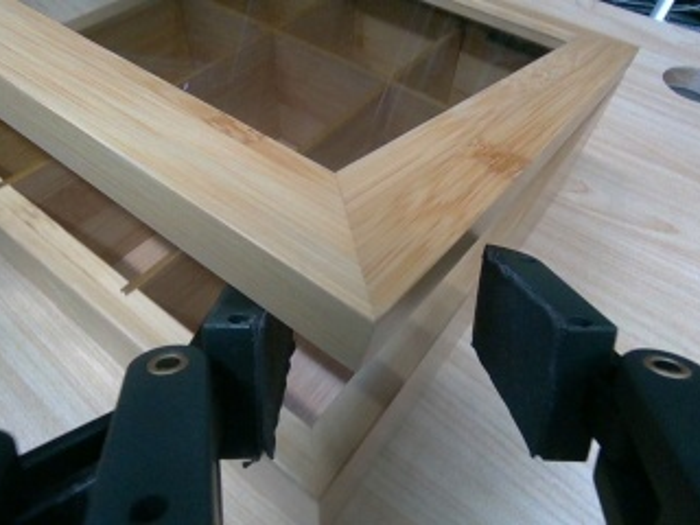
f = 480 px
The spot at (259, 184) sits 3.4in from the camera.
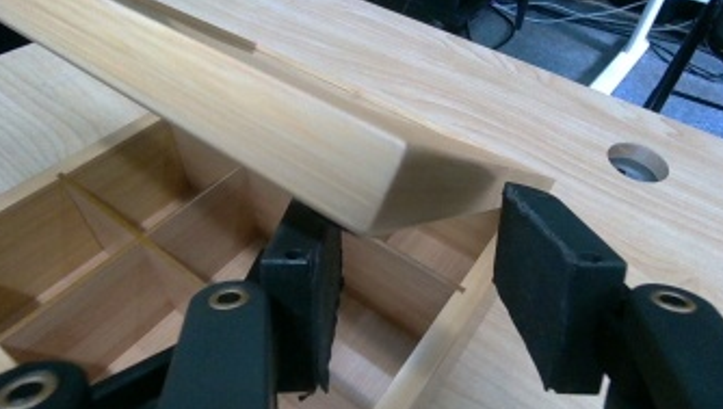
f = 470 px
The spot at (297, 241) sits 3.1in from the camera.
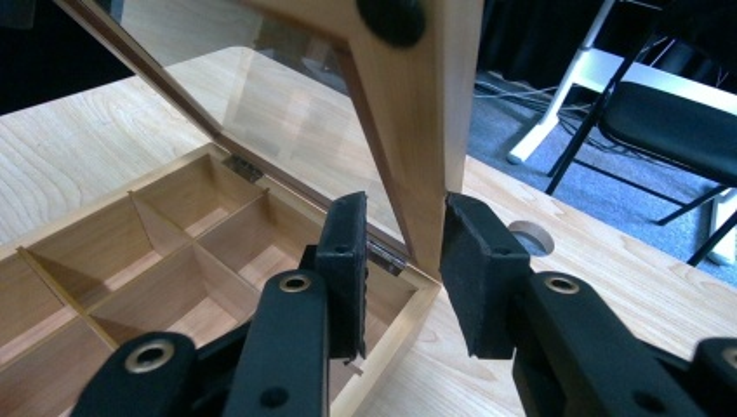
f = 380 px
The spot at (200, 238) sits 10.2in from the camera.
